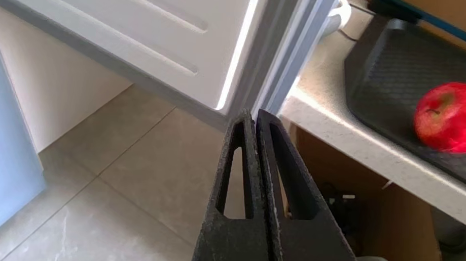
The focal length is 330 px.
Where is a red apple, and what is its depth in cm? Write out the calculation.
Pixel: (459, 116)
Edge pixels: (459, 82), (459, 153)
Apparent span = 153 − 82 = 71 px
Real span ≈ 7.6 cm
Distance = focal length × real span / apparent span = 330 × 7.6 / 71 = 35.3 cm
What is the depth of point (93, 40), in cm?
37.1
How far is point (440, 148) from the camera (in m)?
0.360
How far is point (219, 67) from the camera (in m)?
0.314
